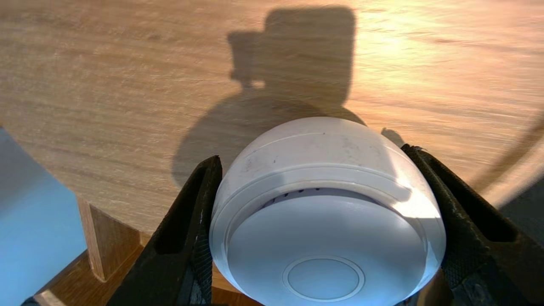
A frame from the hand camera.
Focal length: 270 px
The surface at (x=448, y=64) sits 13 centimeters from the camera.
When the surface at (x=442, y=23) and the surface at (x=29, y=152) are compared by distance to the camera, the closer is the surface at (x=442, y=23).
The surface at (x=523, y=40) appears at a camera distance of 12 centimeters.
The surface at (x=332, y=49) lies at roughly 13 centimeters from the camera.
